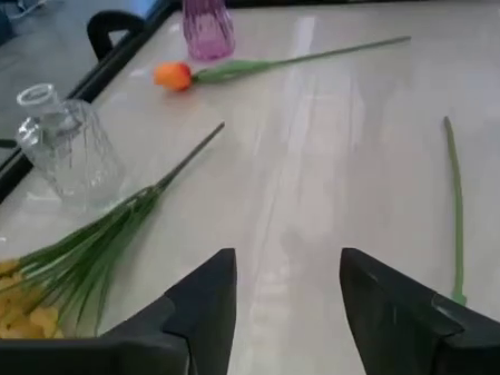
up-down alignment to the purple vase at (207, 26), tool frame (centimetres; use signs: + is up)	11
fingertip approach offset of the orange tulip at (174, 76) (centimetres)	36
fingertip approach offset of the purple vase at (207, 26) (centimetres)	43
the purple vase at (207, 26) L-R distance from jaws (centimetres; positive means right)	-7
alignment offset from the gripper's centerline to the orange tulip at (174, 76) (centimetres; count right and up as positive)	[-11, 5]
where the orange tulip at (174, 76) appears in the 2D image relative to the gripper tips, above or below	above
